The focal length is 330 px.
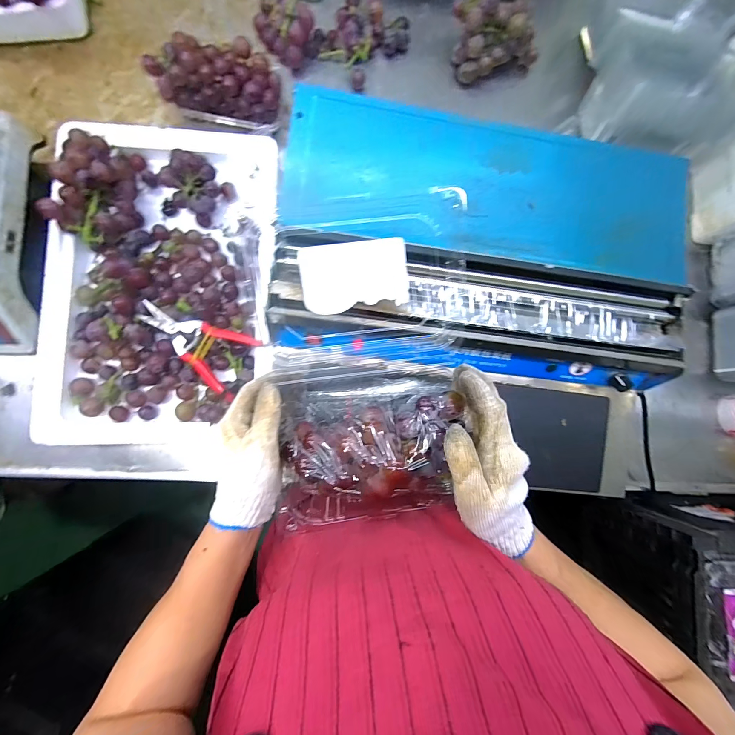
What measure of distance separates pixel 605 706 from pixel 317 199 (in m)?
0.44

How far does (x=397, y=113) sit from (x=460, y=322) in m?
0.26

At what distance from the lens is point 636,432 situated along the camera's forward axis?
541 mm

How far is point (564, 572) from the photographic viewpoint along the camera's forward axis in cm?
29.5

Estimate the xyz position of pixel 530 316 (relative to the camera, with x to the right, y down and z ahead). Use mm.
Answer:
(187, -59, 378)

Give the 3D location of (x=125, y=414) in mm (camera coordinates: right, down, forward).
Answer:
(-334, 66, 455)

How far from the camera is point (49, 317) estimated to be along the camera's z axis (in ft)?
1.45

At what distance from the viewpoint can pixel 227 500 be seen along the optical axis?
0.955ft

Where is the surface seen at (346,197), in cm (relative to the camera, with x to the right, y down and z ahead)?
(-2.3, -18.7, 36.4)

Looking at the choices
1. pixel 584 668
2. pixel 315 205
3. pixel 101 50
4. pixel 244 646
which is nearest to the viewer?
pixel 584 668

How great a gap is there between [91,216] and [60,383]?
0.741 ft

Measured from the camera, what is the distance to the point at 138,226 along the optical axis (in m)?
0.48

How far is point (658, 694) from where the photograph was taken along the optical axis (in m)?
0.19

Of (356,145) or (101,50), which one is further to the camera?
(101,50)

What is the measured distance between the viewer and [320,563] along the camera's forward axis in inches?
9.91

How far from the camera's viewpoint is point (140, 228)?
1.581 feet

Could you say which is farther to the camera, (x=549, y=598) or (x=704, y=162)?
(x=704, y=162)

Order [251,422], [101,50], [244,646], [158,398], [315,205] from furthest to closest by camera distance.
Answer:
[101,50]
[158,398]
[315,205]
[251,422]
[244,646]

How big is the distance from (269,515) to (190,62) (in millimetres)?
609

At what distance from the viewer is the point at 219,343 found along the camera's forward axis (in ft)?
1.57

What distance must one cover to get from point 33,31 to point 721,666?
1.32m

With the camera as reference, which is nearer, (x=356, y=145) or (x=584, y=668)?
(x=584, y=668)

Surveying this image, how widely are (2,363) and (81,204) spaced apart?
10.29 inches
